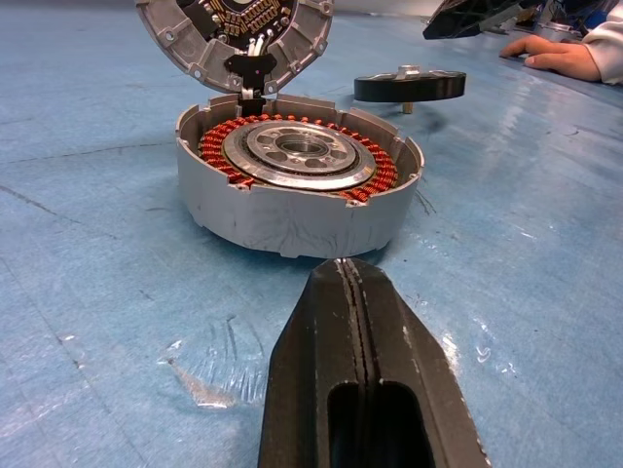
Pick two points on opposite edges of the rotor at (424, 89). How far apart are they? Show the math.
Real size ≈ 7.9 cm
Endpoints: (354, 89), (464, 89)
Size in the image = 464 - 354 = 110 px
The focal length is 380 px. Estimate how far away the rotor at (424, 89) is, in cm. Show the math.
Distance = focal length * real size / size in the image = 380 * 7.9 / 110 = 27.3 cm
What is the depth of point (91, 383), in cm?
9.3
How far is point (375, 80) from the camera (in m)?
0.271
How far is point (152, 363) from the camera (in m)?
0.100
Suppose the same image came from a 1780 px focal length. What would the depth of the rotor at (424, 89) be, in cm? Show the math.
Distance = focal length * real size / size in the image = 1780 * 7.9 / 110 = 127.8 cm
